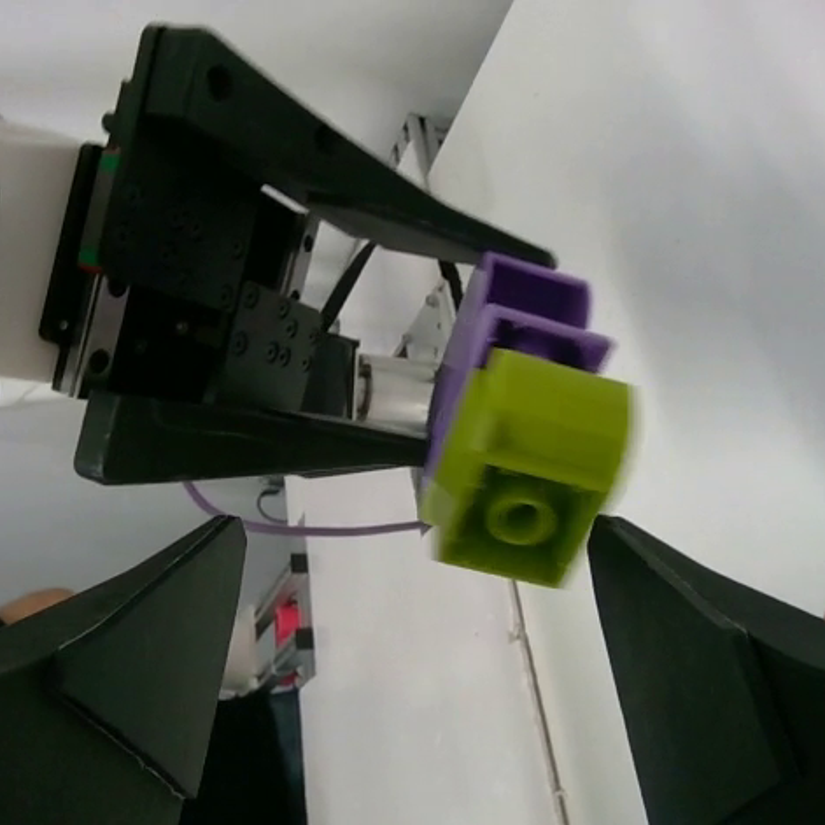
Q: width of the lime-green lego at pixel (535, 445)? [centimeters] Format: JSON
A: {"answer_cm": 3.7}
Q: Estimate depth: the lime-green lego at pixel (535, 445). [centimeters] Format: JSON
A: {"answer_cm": 14.1}
